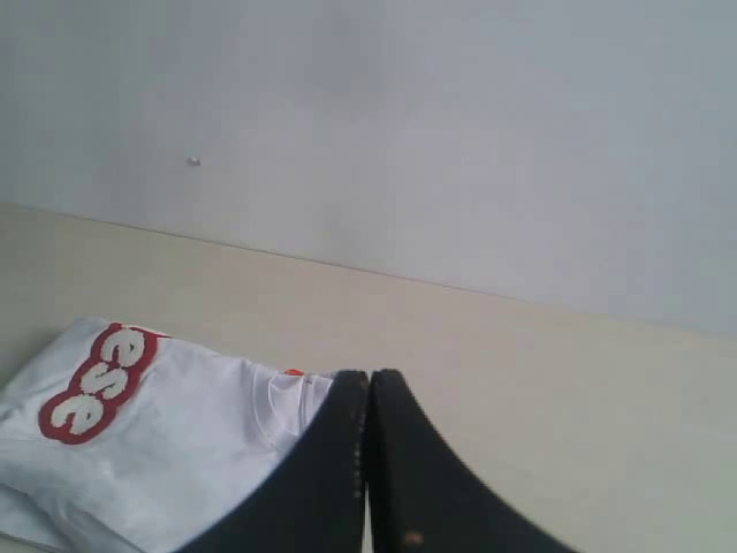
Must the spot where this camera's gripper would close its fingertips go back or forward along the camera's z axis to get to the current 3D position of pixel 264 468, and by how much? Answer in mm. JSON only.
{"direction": "forward", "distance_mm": 357}

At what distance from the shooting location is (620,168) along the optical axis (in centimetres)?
56.2

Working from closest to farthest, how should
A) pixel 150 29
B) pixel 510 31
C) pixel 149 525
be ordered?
pixel 149 525 < pixel 510 31 < pixel 150 29

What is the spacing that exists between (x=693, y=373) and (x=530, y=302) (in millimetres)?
182

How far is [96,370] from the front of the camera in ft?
1.846

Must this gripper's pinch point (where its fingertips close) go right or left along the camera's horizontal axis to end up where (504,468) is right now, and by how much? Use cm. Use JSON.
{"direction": "right", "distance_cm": 11.9}

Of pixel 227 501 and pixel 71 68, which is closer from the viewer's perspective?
pixel 227 501

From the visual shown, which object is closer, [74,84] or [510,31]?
[510,31]

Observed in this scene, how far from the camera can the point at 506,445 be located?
509mm

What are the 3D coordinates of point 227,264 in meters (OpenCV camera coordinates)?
(-0.184, 0.011, 0.748)

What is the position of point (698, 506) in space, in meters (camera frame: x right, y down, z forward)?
(0.268, 0.203, 0.462)

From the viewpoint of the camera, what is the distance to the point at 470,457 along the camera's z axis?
498mm

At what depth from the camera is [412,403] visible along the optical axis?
10.1 centimetres

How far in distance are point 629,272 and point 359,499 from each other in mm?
625

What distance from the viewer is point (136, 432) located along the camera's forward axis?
0.500 m

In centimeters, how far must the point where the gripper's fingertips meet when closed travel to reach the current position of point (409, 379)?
46.8

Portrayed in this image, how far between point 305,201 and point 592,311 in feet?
1.203

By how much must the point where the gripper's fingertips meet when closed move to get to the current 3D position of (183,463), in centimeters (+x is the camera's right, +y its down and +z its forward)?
(-15.2, 14.1, 35.6)

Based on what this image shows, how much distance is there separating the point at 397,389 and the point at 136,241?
0.761 metres

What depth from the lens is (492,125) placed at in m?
0.572

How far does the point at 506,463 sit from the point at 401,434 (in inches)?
17.55

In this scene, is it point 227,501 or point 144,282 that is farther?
point 144,282

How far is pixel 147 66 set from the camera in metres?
0.649

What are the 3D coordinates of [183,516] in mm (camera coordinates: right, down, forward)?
(-139, 198, 435)

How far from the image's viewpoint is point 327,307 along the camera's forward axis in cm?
67.4

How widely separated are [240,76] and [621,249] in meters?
0.453

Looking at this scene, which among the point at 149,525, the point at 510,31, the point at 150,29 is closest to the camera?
the point at 149,525
